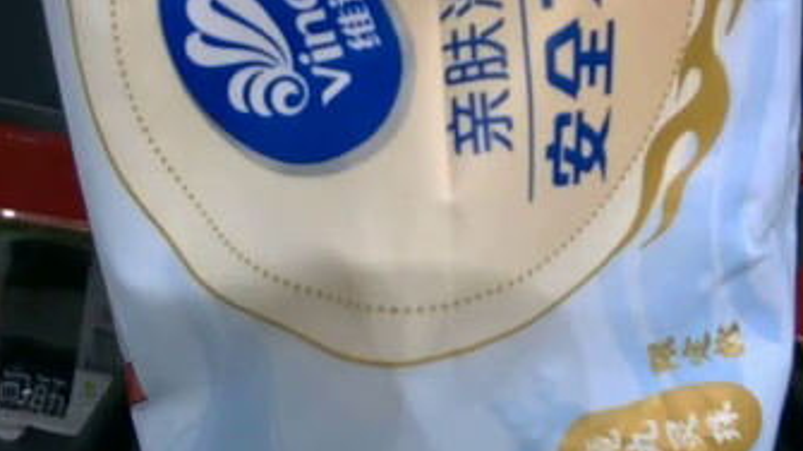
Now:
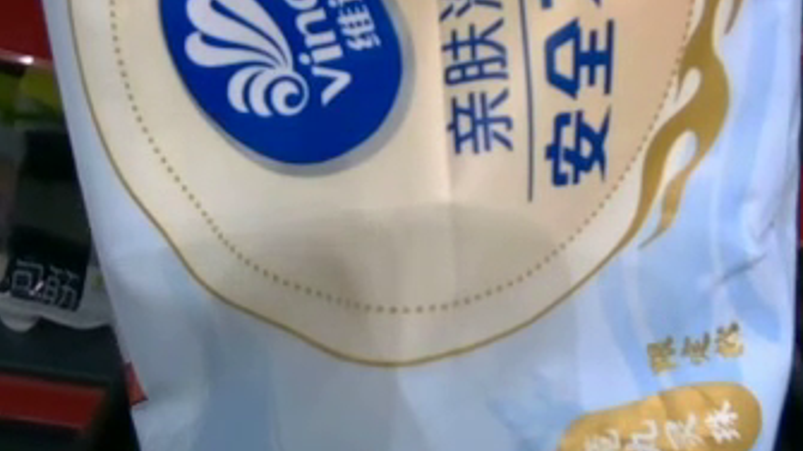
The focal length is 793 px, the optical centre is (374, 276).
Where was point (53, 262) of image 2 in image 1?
[41, 371]
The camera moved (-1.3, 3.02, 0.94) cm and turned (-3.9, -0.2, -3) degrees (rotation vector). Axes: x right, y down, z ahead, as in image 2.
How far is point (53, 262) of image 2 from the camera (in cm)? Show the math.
In image 1: (41, 371)
Lens distortion: small
With the camera's turn undone = (41, 371) rotated by (3.9, 0.2, 3) degrees = (43, 299)
Shift in y = 299 - 262 = 37 px
Pixels from centre = 299 - 276 = 23 px
Depth = (focal length * move down - pixels from centre * move ahead) / shift = (793 * 3.02 - 23 * 0.94) / 37 = (2394.86 - 21.62) / 37 = 2373.24 / 37 = 64.1 cm
